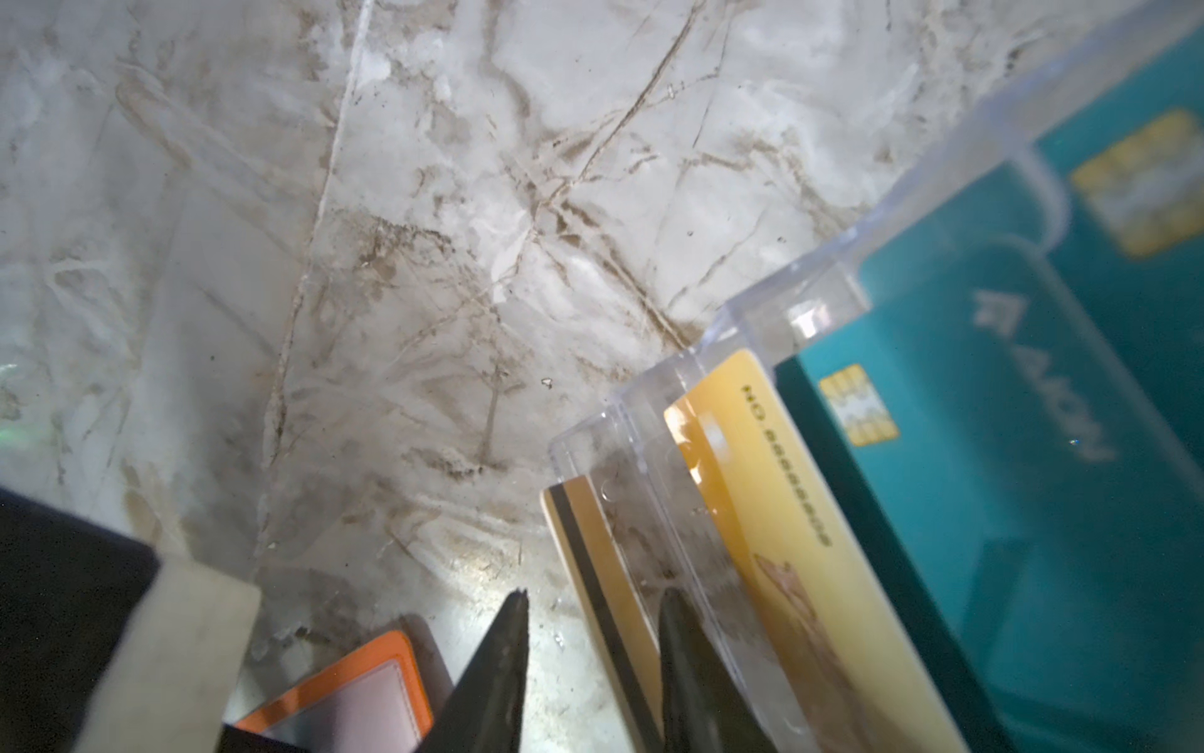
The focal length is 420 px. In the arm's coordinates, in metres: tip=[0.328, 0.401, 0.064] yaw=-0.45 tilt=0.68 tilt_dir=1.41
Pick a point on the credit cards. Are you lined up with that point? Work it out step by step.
Credit cards: pixel (801, 521)
Spot straight below the gripper: (621, 566)
Offset right in the image ≈ 0.041 m
Offset up in the image ≈ 0.023 m
Image right, in the arm's axes = (cos(yaw), sin(yaw)) = (cos(-0.45), sin(-0.45)) = (0.900, -0.435)
Image up, in the arm's axes = (-sin(yaw), cos(yaw)) = (0.435, 0.900)
Move = offset right × image right + offset up × image up = 0.041 × (0.900, -0.435) + 0.023 × (0.435, 0.900) = (0.047, 0.003) m
Target = tip + move = (0.328, 0.401) + (0.047, 0.003) = (0.375, 0.404) m
Distance to move = √(0.047² + 0.003²) = 0.047 m
Lined up (within 0.02 m)? 0.047 ≥ 0.02, so no
